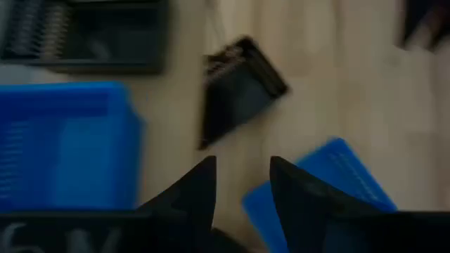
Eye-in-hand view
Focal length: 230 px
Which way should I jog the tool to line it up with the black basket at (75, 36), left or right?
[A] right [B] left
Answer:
B
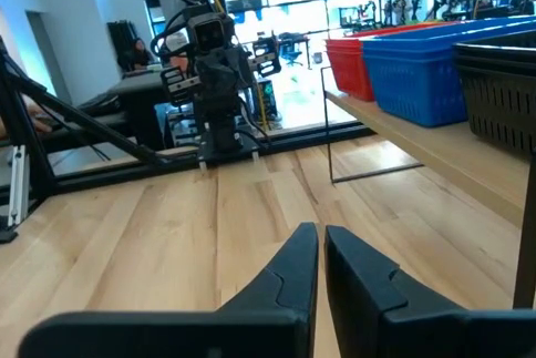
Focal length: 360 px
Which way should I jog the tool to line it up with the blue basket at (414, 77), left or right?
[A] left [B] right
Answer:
B
